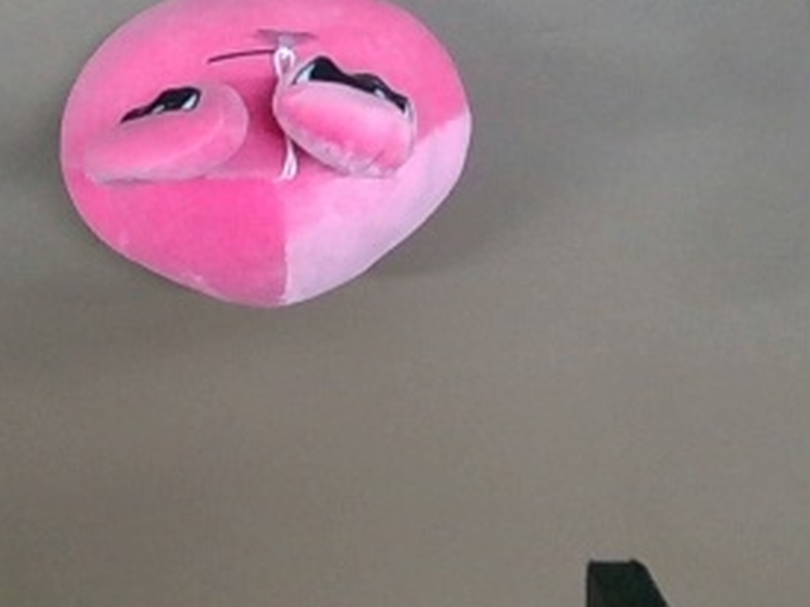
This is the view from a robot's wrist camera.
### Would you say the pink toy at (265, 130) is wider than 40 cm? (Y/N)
N

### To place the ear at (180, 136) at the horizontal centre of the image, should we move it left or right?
right

